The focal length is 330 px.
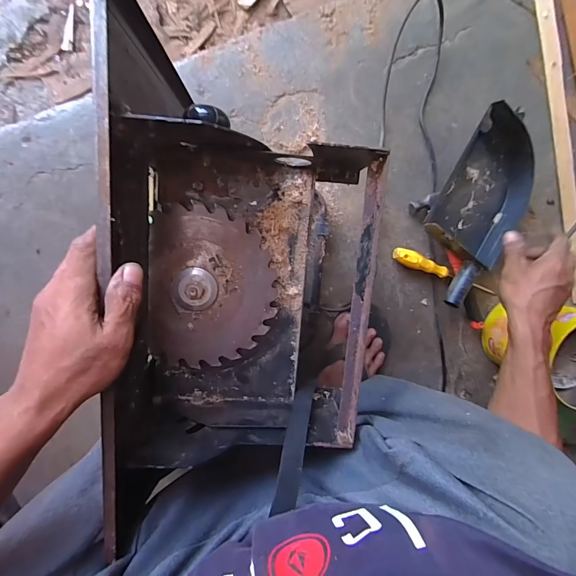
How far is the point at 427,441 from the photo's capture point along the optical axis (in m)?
0.298

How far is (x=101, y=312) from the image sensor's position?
0.252 m

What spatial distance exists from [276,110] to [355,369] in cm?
44.1

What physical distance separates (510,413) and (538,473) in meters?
0.188

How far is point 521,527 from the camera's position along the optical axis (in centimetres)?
21.4

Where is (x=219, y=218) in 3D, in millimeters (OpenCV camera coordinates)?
(-78, -79, 368)

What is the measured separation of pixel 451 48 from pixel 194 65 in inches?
16.82

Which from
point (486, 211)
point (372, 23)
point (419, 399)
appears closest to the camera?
point (419, 399)

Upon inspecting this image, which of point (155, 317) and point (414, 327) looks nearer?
point (155, 317)

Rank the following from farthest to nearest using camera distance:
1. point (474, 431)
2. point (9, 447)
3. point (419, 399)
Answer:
point (419, 399) > point (474, 431) > point (9, 447)

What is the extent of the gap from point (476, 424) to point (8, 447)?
367 millimetres

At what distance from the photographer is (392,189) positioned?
0.582 meters

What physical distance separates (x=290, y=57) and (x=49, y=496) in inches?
26.46

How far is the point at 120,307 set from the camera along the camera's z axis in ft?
0.820

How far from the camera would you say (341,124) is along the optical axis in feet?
1.837

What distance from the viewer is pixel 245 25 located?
0.639 m

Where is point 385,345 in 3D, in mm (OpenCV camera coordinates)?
(189, 112, 635)

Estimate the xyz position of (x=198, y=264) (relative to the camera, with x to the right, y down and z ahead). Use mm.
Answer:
(-103, -27, 375)

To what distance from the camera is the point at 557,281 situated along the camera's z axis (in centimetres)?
40.0

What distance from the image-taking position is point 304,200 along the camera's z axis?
1.271 ft

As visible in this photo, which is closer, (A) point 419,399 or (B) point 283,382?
(A) point 419,399

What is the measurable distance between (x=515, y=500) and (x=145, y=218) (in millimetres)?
397
